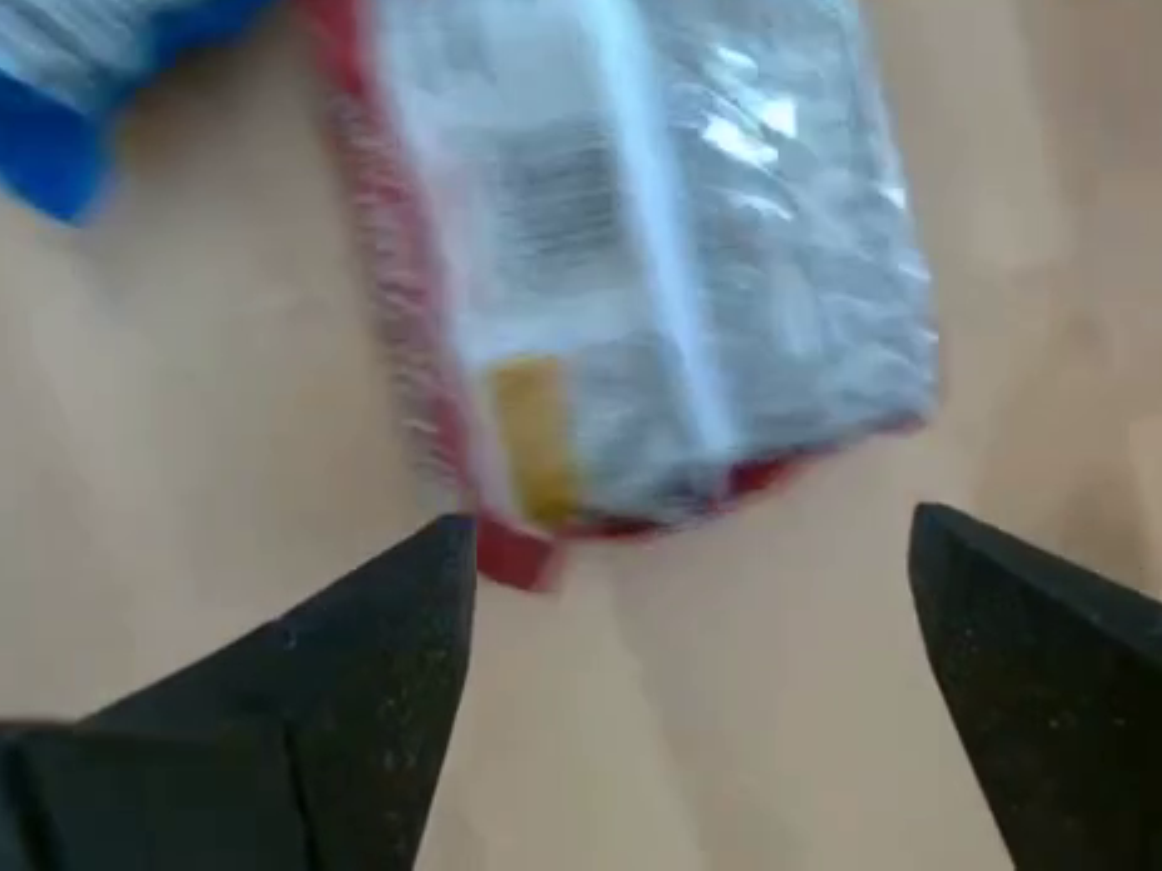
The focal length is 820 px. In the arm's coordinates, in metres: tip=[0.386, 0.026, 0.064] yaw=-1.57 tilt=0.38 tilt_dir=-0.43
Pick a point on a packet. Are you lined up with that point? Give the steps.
Packet: at (23, 46)
Spot straight below the gripper: (611, 497)
Error right in the image: about -0.103 m
Error up in the image: about 0.079 m
Image right, in the arm's axes = (cos(yaw), sin(yaw)) = (cos(-1.57), sin(-1.57)) = (0.001, -1.000)
Image up, in the arm's axes = (-sin(yaw), cos(yaw)) = (1.000, 0.001)
Move = error right * image right + error up * image up = -0.103 * (0.001, -1.000) + 0.079 * (1.000, 0.001) = (0.079, 0.103) m
New position = tip + move = (0.386, 0.026) + (0.079, 0.103) = (0.465, 0.129) m
Distance to move = sqrt(0.079^2 + 0.103^2) = 0.130 m
Lined up (within 0.02 m)? 0.130 >= 0.02, so no
